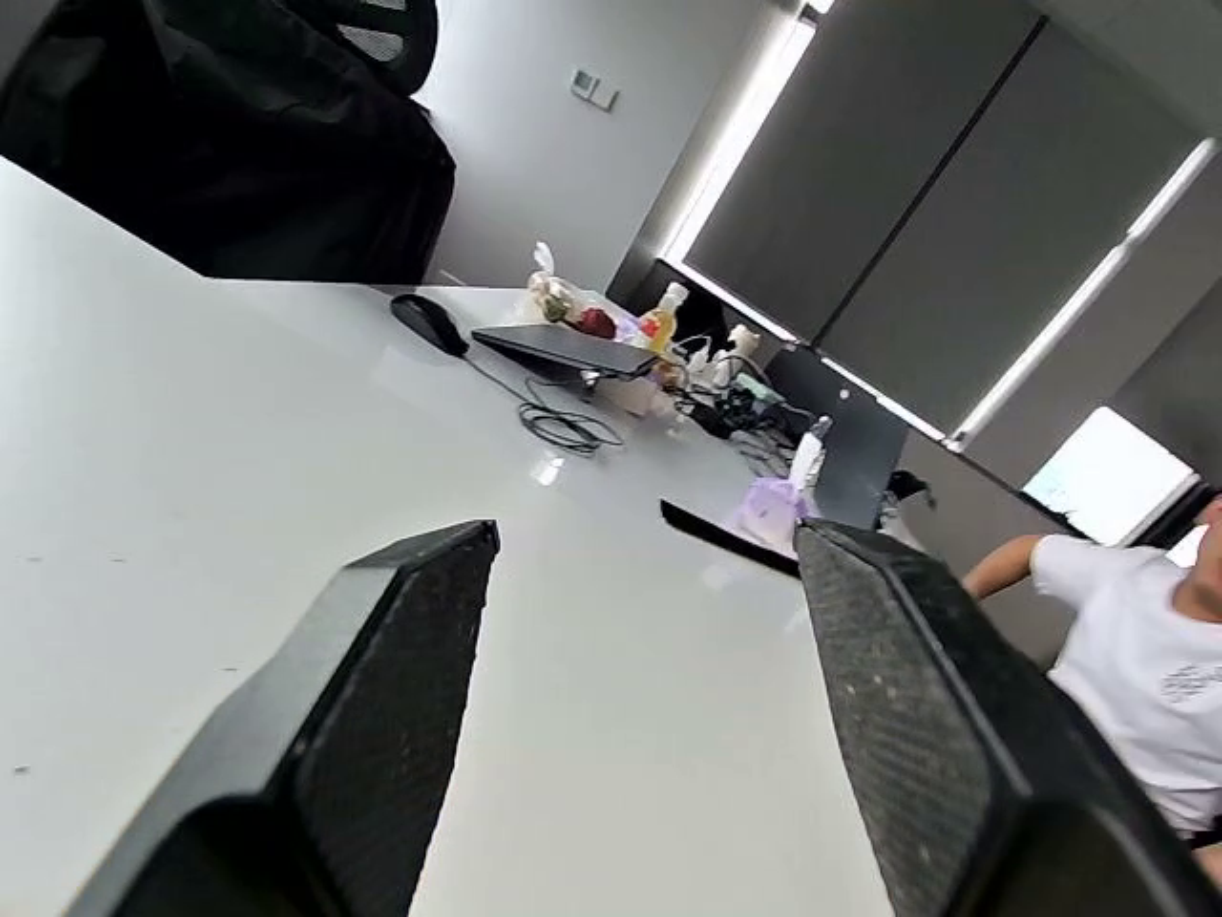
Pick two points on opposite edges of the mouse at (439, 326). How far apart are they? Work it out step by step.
Physical span: about 10.9 cm
Opposite edges: (395, 296), (469, 347)
Span in the image = sqrt((469 - 395)^2 + (347 - 296)^2) = 90 px
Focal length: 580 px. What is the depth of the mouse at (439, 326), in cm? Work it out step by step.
Depth = focal length * physical span / span in the image = 580 * 10.9 / 90 = 70.2 cm
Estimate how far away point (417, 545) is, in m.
0.08
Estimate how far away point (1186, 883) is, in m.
0.04
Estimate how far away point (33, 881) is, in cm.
15.1
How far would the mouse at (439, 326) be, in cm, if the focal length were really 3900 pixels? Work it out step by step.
Depth = focal length * physical span / span in the image = 3900 * 10.9 / 90 = 472.3 cm
